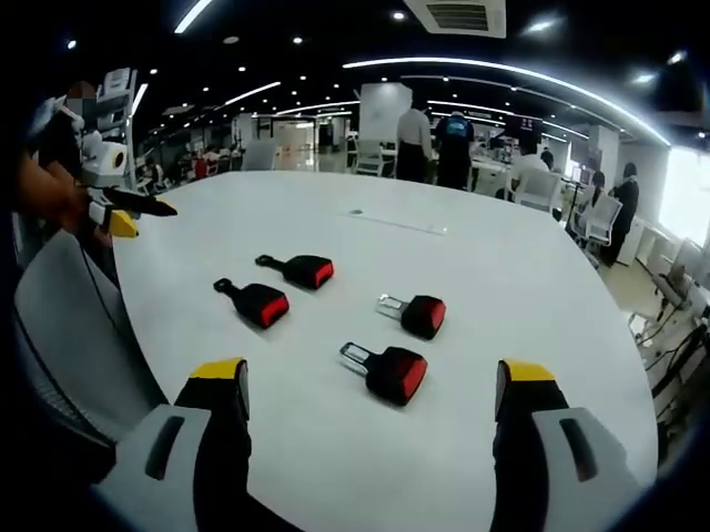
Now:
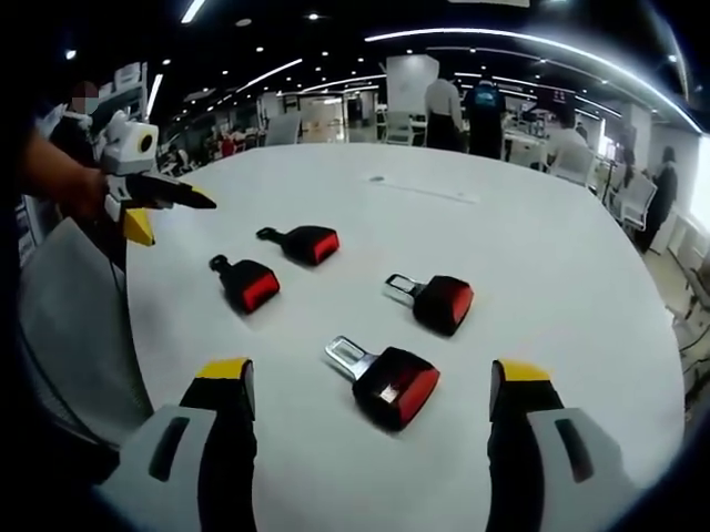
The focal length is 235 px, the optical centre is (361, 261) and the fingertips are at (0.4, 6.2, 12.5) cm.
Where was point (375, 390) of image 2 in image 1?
[384, 376]
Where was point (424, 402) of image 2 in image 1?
[418, 385]
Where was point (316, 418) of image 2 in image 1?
[338, 404]
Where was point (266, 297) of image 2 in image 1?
[279, 315]
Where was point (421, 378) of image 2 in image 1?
[414, 365]
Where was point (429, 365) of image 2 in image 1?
[421, 357]
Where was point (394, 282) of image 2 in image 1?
[384, 301]
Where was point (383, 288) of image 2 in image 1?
[375, 307]
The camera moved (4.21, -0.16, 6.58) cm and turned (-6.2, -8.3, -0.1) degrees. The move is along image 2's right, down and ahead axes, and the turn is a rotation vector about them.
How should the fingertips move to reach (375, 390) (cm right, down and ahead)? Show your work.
Same point in image 1: (384, 376)
Lens distortion: noticeable, but triangulation still works here
Corrected for the turn = (384, 376) rotated by (6.2, 8.3, 0.1) degrees = (417, 348)
Shift in x = 417 - 375 = 42 px
Pixels from centre = 417 - 361 = 56 px
Depth = (focal length * move right - pixels from centre * move ahead) / shift = (235 * 4.21 - 56 * 6.58) / 42 = (989.35 - 368.48) / 42 = 620.87 / 42 = 14.8 cm
Right of the camera ~ 1.0 cm
Down from the camera ~ 9.2 cm
Offset = (right, down, depth) - fingertips = (1.0, 9.2, 14.8) - (0.4, 6.2, 12.5) = (0.6, 3.0, 2.3) cm
If I closed now, would that point be between the fingertips? no
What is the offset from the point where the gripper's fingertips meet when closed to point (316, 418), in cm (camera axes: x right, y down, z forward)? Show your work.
Same point in image 1: (338, 404)
Lens distortion: too large to triangulate
Depth by eye ~ 14.7 cm
Right of the camera ~ -3.4 cm
Down from the camera ~ 12.0 cm
Offset = (right, down, depth) - fingertips = (-3.4, 12.0, 14.7) - (0.4, 6.2, 12.5) = (-3.8, 5.8, 2.2) cm
If I closed now, would that point be between the fingertips? no
